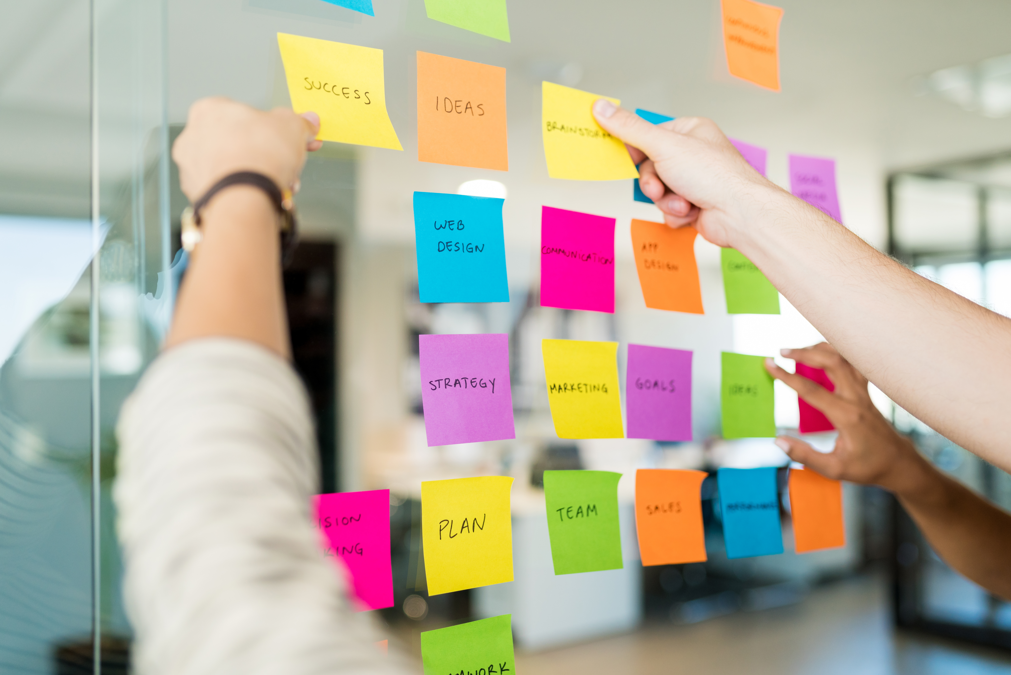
Q1. From the camera, how far is the orange sticky note at pixel column 461, row 112?
Options: 31.6 centimetres | 59.1 centimetres | 16.9 centimetres
A1. 59.1 centimetres

Q2. If I drew a straight line from the magenta sticky note at pixel column 359, row 542 to the orange sticky note at pixel column 461, row 112, how long would it be?
Options: 15.7 centimetres | 30.6 centimetres
A2. 30.6 centimetres

Q3. Given 90 centimetres, is pixel column 19, row 403 nearer the camera than that?
Options: Yes | No
A3. Yes

Q4. The green sticky note at pixel column 583, row 520 is how far from the camera?
Options: 131.9 centimetres | 64.0 centimetres
A4. 64.0 centimetres

Q5. How far away does pixel column 1010, row 577 sit from the point where this was shot?
Options: 78.4 centimetres | 50.8 centimetres | 120.9 centimetres | 32.9 centimetres
A5. 78.4 centimetres

Q6. Can you tell how far the magenta sticky note at pixel column 359, row 542 is from the camera?
Options: 54.6 centimetres | 98.5 centimetres
A6. 54.6 centimetres

